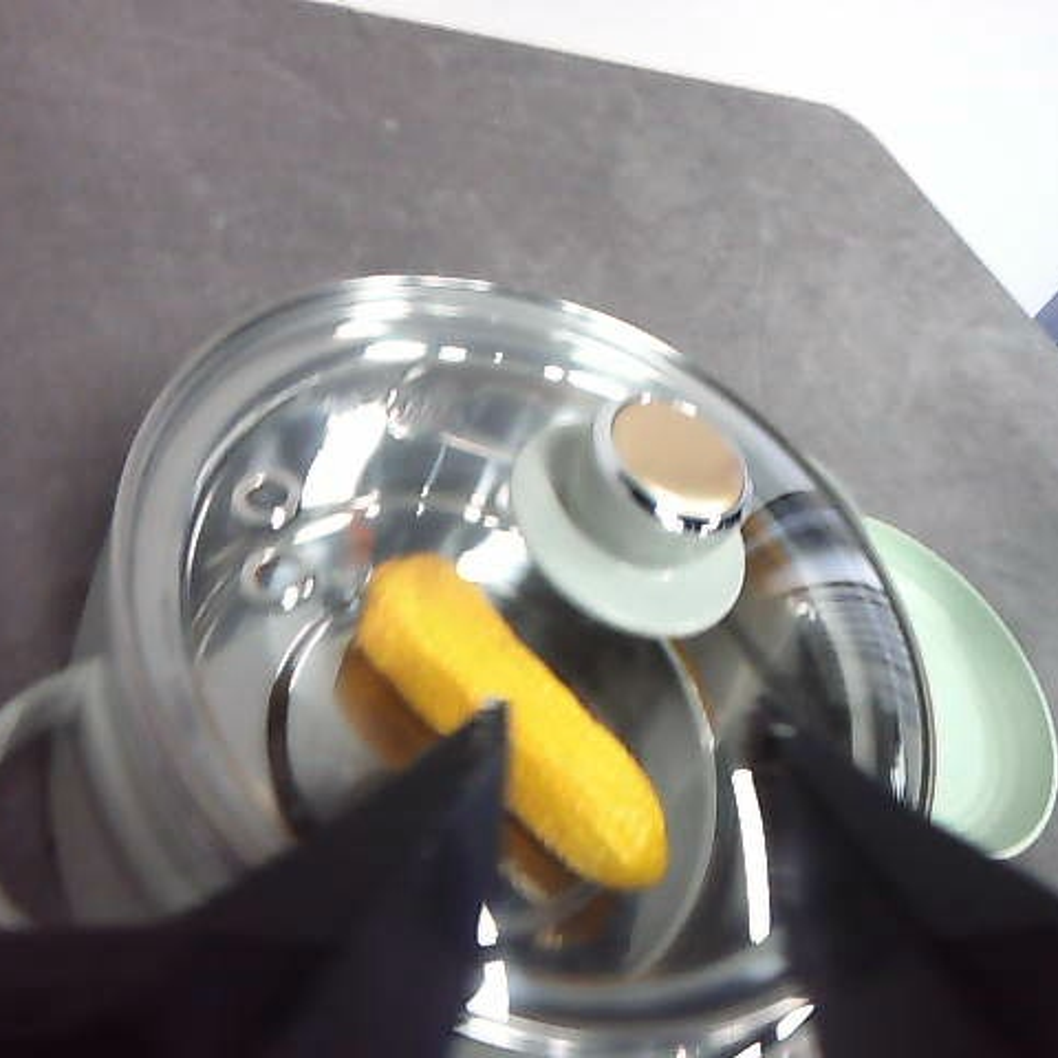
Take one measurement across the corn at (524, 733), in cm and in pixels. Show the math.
True span ≈ 13.6 cm
Edges: (375, 572), (658, 878)
Span in pixels = sqrt((658 - 375)^2 + (878 - 572)^2) = 417 px
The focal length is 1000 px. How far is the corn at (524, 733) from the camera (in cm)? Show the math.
Depth = focal length * true span / span in pixels = 1000 * 13.6 / 417 = 32.6 cm
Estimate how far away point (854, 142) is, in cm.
102.5
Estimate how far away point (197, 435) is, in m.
0.266
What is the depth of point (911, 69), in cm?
108.1
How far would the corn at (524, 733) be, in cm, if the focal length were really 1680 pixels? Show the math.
Depth = focal length * true span / span in pixels = 1680 * 13.6 / 417 = 54.8 cm
